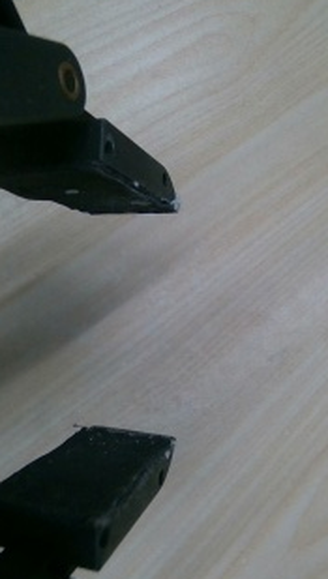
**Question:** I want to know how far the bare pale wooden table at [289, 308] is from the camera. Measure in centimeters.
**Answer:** Maybe 15.3 centimeters.

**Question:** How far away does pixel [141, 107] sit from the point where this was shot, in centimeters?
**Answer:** 14.2 centimeters.

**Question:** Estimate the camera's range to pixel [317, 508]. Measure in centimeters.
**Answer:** Somewhere near 15.4 centimeters.

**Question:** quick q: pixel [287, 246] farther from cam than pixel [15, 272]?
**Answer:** Yes.

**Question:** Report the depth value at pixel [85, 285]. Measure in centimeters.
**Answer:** It's about 13.5 centimeters away.

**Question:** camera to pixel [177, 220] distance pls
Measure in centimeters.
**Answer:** Approximately 14.4 centimeters.

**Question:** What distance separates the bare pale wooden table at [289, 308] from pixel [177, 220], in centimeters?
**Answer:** It's about 5.4 centimeters.

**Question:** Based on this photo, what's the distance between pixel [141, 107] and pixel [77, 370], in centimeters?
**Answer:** The distance is about 9.2 centimeters.

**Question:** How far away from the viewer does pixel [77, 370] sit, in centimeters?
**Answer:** Somewhere near 13.4 centimeters.

